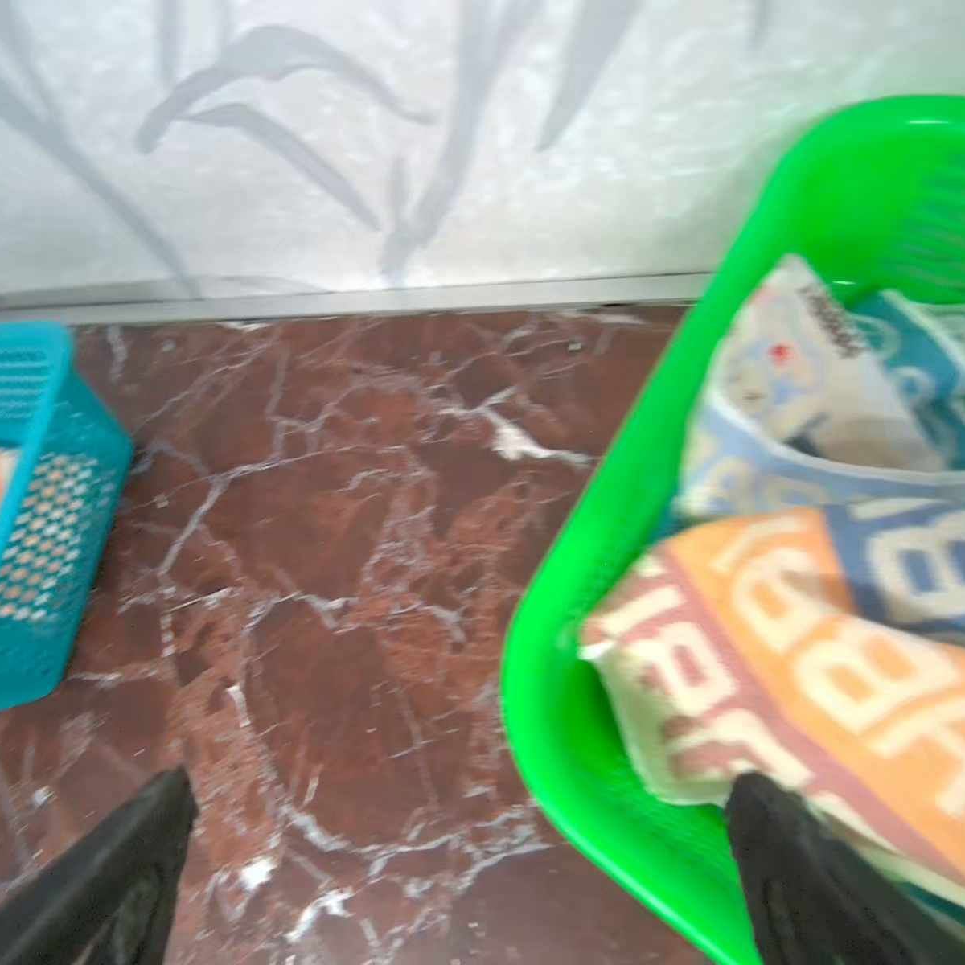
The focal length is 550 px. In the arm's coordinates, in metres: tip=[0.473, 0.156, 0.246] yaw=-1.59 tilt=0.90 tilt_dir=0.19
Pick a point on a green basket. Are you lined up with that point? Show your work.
Green basket: at (951, 199)
Spot straight below the gripper: (537, 758)
Gap right in the picture: about 0.231 m
Gap up in the picture: about 0.246 m
Picture right, in the arm's axes = (cos(yaw), sin(yaw)) = (cos(-1.59), sin(-1.59)) = (-0.019, -1.000)
Picture up, in the arm's axes = (-sin(yaw), cos(yaw)) = (1.000, -0.019)
Move = gap right * picture right + gap up * picture up = 0.231 * (-0.019, -1.000) + 0.246 * (1.000, -0.019) = (0.242, -0.236) m
Target = tip + move = (0.473, 0.156) + (0.242, -0.236) = (0.715, -0.080) m
Distance to move = sqrt(0.242^2 + (-0.236)^2) = 0.338 m
Lined up (within 0.02 m)? 0.338 >= 0.02, so no
